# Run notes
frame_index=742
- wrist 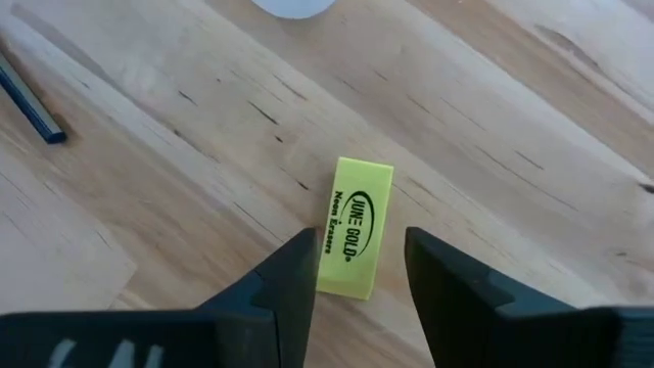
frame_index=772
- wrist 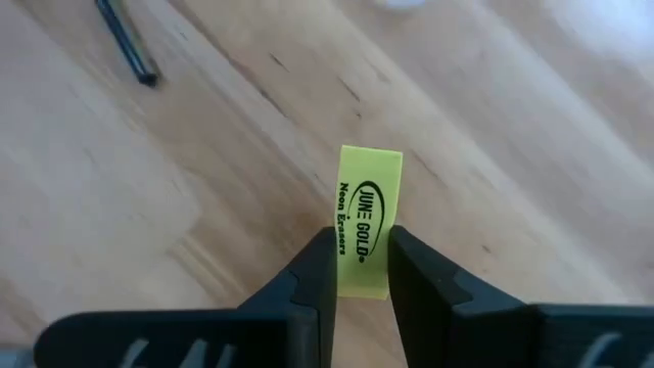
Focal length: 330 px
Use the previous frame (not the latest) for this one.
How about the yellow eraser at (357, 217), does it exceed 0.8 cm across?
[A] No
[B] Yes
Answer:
B
